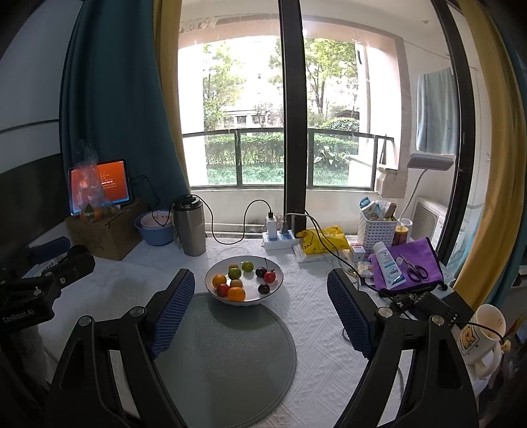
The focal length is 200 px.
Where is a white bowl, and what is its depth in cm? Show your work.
Pixel: (251, 281)
Opposite edges: (205, 282), (283, 279)
Apparent span = √((283 - 205)² + (282 - 279)²) = 78 px
True span ≈ 17.4 cm
Distance from the camera = focal length · true span / apparent span = 200 · 17.4 / 78 = 44.6 cm
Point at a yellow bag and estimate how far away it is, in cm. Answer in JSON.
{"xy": [312, 246], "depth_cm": 52.2}
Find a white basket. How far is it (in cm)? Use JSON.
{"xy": [372, 232], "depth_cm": 49.3}
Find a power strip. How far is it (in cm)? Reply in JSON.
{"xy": [282, 241], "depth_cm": 60.4}
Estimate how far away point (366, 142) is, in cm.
196.6
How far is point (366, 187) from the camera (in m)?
2.125
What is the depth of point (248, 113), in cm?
197.8
